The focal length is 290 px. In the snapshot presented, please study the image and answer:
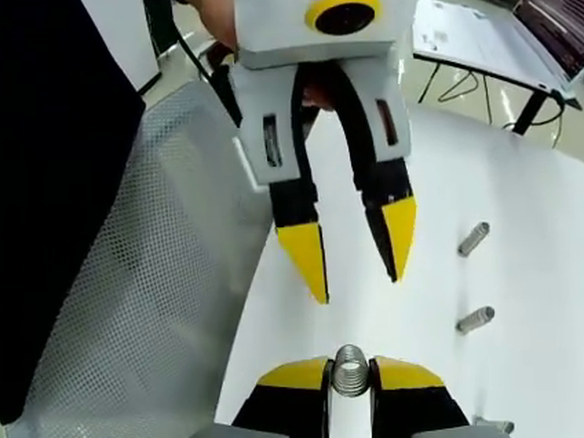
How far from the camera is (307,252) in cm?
14.1

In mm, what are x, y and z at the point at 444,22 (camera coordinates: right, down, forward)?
(246, -355, 376)

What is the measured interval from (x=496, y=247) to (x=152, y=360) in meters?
0.393

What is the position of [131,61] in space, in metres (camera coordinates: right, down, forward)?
(-1.240, -1.150, 1.692)

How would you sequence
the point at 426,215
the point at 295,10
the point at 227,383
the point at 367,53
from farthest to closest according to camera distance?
1. the point at 426,215
2. the point at 227,383
3. the point at 367,53
4. the point at 295,10

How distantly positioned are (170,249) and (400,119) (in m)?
0.200

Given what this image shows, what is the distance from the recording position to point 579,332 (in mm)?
209

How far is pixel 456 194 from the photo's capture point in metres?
0.337

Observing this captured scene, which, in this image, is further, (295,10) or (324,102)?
(324,102)

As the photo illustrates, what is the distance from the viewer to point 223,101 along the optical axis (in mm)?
896

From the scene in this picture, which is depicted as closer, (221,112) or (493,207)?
(221,112)

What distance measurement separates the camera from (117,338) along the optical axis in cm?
18.8

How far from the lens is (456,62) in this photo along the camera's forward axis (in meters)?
0.305

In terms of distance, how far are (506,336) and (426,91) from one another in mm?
2025

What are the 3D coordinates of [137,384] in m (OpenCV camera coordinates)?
(-0.144, 0.140, 0.200)

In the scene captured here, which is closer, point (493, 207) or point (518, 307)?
point (518, 307)

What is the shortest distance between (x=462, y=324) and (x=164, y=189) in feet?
0.982

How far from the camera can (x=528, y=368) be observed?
20.5cm

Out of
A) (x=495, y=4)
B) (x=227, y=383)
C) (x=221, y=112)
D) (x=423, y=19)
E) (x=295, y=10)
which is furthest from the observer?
(x=495, y=4)

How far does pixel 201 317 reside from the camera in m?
0.263

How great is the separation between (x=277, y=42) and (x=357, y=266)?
239 mm

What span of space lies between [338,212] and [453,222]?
5.64 inches

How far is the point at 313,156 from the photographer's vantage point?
38.7 centimetres
